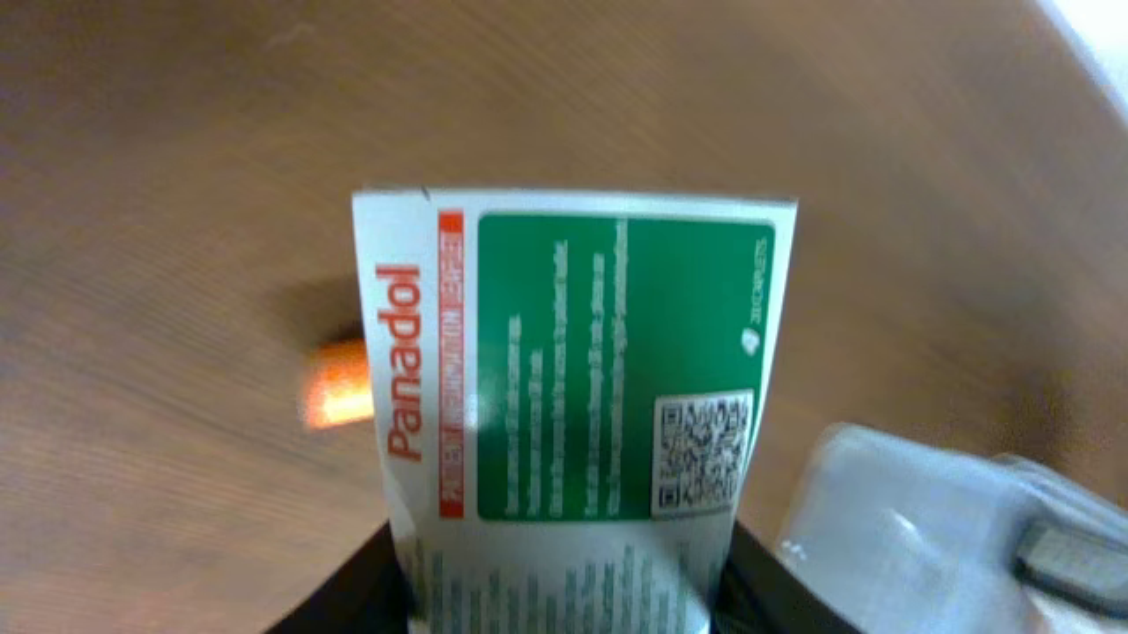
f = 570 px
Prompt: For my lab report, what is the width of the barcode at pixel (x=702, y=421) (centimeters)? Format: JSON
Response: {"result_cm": 1.1}

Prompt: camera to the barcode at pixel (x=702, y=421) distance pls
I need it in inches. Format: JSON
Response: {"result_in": 2.6}

